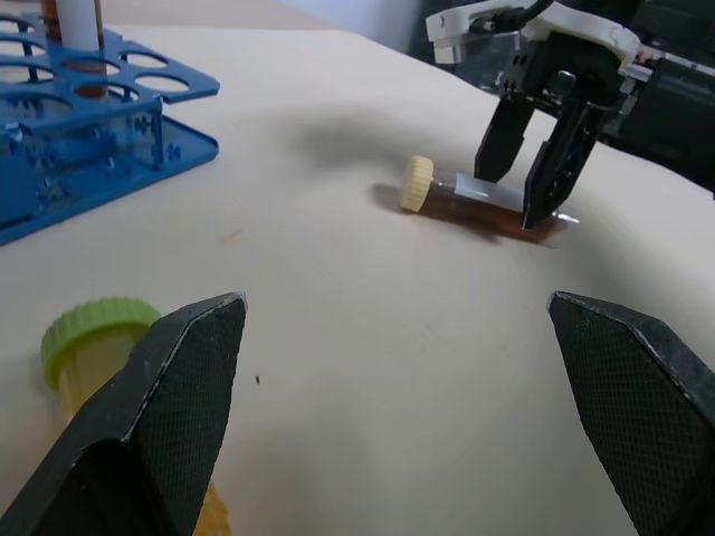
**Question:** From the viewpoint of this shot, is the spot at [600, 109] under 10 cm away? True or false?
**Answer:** False

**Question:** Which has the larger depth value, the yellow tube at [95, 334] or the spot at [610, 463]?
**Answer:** yellow tube at [95, 334]

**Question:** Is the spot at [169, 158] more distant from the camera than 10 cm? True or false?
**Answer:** True

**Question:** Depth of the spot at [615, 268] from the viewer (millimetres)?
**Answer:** 284

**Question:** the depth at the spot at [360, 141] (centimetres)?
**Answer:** 34.6

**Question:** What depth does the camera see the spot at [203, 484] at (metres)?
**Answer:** 0.074

